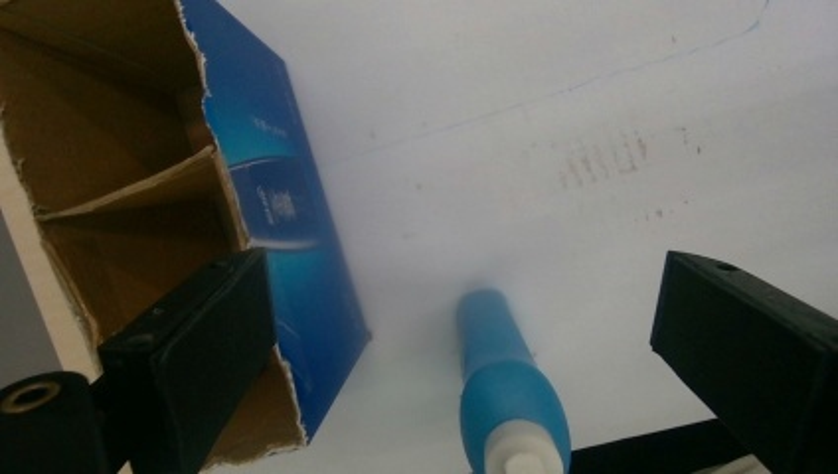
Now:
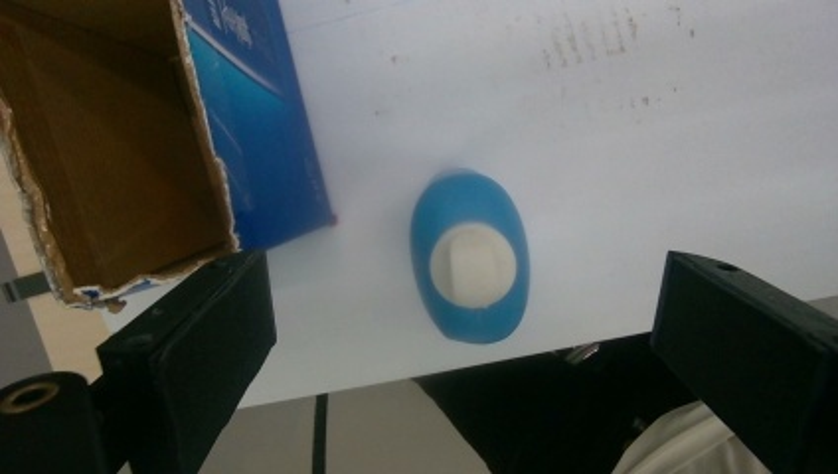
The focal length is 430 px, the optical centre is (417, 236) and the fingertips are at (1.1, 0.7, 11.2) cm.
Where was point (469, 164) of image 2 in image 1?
[494, 283]
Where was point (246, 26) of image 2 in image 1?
[289, 199]
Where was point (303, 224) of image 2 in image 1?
[348, 360]
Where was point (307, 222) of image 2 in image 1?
[350, 356]
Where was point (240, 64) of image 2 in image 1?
[290, 245]
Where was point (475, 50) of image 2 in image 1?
[494, 175]
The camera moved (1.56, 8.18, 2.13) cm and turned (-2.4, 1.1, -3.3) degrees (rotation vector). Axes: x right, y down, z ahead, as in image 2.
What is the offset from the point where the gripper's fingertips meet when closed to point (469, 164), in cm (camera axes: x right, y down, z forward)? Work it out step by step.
Match in image 1: (494, 283)
Lens distortion: small
With the camera's turn undone = (494, 283) rotated by (2.4, -1.1, 3.3) degrees = (483, 269)
Disparity in y = 269 - 164 = 105 px
Pixels from centre = 269 - 236 = 33 px
Depth = (focal length * move down - pixels from centre * move ahead) / disparity = (430 * 8.18 - 33 * 2.13) / 105 = (3517.4 - 70.29) / 105 = 3447.11 / 105 = 32.8 cm
Right of the camera = (x - centre x) * depth / focal length = (469 - 417) * 32.8 / 430 = 4.0 cm
Down from the camera = (y - centre y) * depth / focal length = (164 - 236) * 32.8 / 430 = -5.5 cm
From the fingertips = (right, down, depth) - fingertips = (4.0, -5.5, 32.8) - (1.1, 0.7, 11.2) = (2.9, -6.2, 21.6) cm
Between the fingers? no
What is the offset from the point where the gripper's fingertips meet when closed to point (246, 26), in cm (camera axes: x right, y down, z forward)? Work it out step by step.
Match in image 1: (289, 199)
Lens distortion: small
With the camera's turn undone = (289, 199) rotated by (2.4, -1.1, 3.3) degrees = (282, 173)
Disparity in y = 173 - 26 = 147 px
Pixels from centre = 173 - 236 = -63 px
Depth = (focal length * move down - pixels from centre * move ahead) / disparity = (430 * 8.18 - (-63) * 2.13) / 147 = (3517.4 - (-134.19)) / 147 = 3651.59 / 147 = 24.8 cm
Right of the camera ~ -10.0 cm
Down from the camera ~ -12.3 cm
From the fingertips = (right, down, depth) - fingertips = (-10.0, -12.3, 24.8) - (1.1, 0.7, 11.2) = (-11.1, -13.0, 13.6) cm
Between the fingers? no
